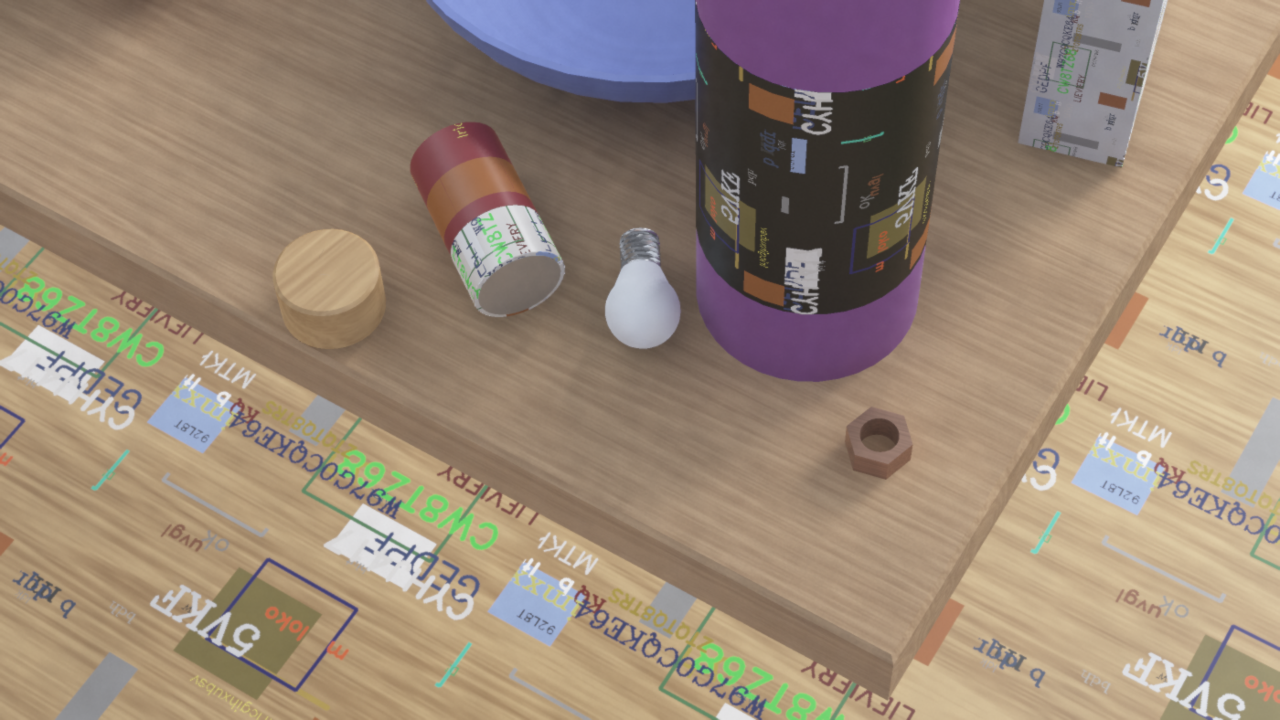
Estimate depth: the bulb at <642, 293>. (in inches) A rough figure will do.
Approximately 30 in.
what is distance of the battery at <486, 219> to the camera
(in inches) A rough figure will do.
Close to 30 in.
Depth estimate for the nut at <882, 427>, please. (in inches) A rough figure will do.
That's 30 in.
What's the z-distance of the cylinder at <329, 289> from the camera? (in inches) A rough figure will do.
Somewhere near 30 in.
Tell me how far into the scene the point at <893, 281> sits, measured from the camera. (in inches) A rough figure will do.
That's 29 in.
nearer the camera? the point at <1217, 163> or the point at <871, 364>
The point at <871, 364>, by the look of it.
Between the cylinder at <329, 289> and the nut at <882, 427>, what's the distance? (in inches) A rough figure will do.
Roughly 7 in in a straight line.
